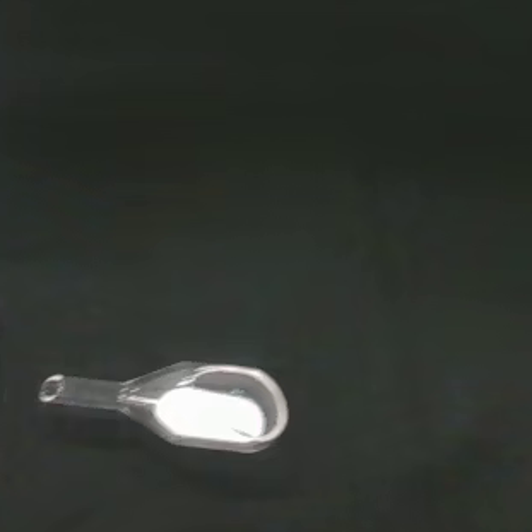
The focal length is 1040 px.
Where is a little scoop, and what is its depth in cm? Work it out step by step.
Pixel: (228, 407)
Edge pixels: (42, 387), (287, 415)
Span in pixels = sqrt((287 - 42)^2 + (415 - 387)^2) = 247 px
Physical span: about 10.8 cm
Depth = focal length * physical span / span in pixels = 1040 * 10.8 / 247 = 45.5 cm
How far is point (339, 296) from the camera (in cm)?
51.5
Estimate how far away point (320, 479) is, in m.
0.453
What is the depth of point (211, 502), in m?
0.443
